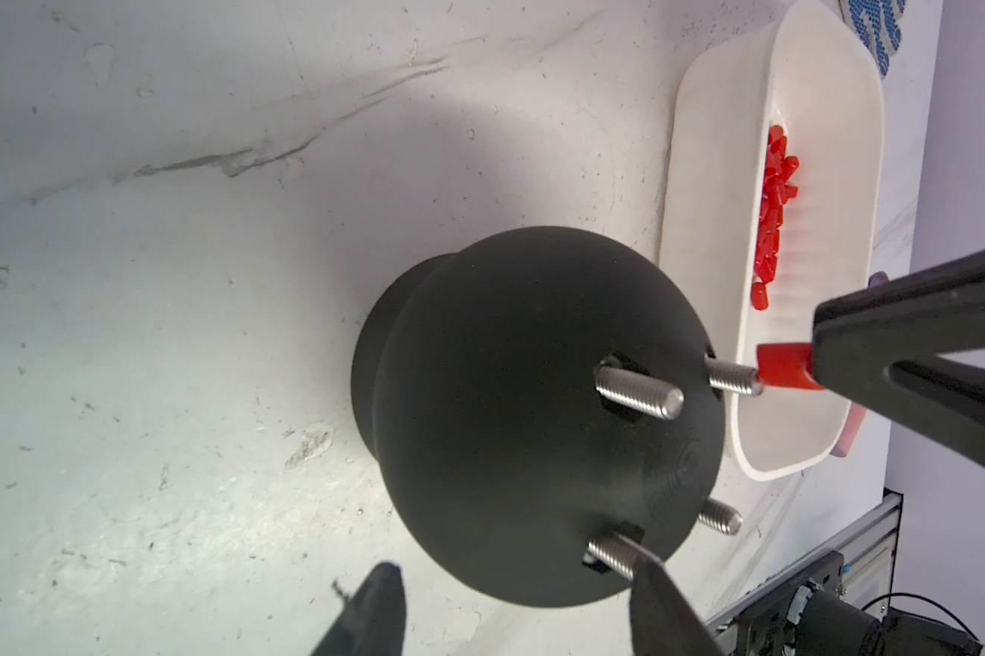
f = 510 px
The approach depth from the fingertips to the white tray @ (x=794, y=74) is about 30.2 centimeters.
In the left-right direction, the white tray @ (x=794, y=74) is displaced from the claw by 17.9 centimeters right.
